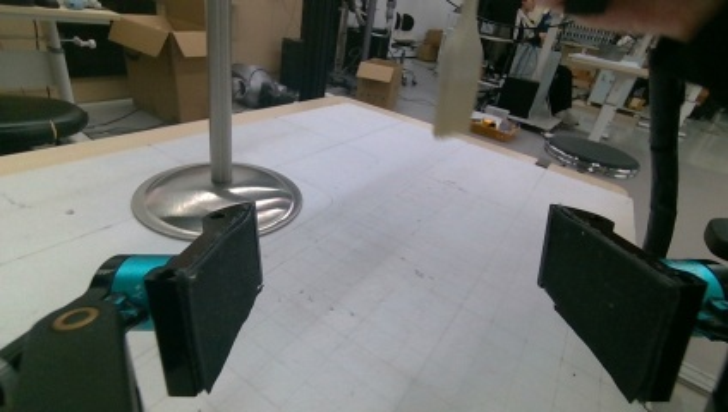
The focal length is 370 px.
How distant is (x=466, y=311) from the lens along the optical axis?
10.66 inches

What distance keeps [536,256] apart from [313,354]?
23.6 cm

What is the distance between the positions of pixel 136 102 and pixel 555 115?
3562 millimetres

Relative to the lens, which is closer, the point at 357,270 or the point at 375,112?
the point at 357,270

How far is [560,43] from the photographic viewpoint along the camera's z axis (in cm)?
351.8

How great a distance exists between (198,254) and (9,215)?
0.32 m

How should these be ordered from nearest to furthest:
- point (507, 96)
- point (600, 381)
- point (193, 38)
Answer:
point (600, 381) → point (193, 38) → point (507, 96)

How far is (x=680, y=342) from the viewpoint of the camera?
6.2 centimetres

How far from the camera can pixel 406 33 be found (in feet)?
14.71

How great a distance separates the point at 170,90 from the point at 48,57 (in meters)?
0.59

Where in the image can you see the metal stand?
(218, 84)

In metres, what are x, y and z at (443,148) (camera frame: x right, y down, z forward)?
(0.124, -0.090, 0.583)

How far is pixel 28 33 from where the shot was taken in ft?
5.36

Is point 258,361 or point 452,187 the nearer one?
point 258,361

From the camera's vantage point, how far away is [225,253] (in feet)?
0.25

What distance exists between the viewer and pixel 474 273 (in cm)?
31.2

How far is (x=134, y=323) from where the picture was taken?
0.07 m

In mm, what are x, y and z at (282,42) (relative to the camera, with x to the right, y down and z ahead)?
(-673, -1347, 3052)
